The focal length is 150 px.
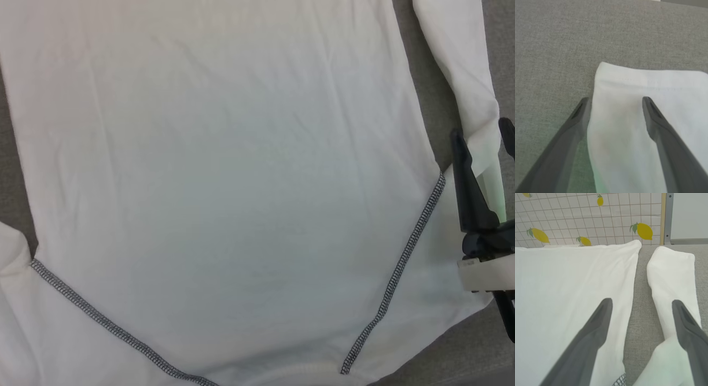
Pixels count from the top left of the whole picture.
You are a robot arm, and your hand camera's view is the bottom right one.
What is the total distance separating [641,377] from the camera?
4.45 inches

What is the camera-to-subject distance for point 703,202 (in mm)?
747

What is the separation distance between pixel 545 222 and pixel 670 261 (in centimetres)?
82.7

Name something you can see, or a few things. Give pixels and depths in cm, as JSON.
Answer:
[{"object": "lemon-patterned tiled wall", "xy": [563, 210], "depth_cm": 79.8}]

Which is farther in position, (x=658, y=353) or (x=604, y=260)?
(x=604, y=260)

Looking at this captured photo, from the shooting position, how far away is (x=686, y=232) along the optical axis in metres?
0.873

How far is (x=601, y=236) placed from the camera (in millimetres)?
843

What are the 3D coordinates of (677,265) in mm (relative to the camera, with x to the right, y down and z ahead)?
(107, -38, 233)

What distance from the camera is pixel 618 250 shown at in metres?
0.313

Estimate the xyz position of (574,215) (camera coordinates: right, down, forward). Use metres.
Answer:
(-0.180, -0.376, 0.800)

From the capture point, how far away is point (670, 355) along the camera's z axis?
109 millimetres

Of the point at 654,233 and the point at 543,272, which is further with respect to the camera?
the point at 654,233

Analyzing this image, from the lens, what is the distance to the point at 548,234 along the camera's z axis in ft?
2.992

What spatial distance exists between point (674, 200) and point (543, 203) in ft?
2.212

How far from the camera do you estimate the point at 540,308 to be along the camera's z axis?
0.212 metres

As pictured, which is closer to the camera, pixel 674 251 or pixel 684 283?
pixel 684 283

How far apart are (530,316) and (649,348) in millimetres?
152

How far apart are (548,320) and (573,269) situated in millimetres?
109
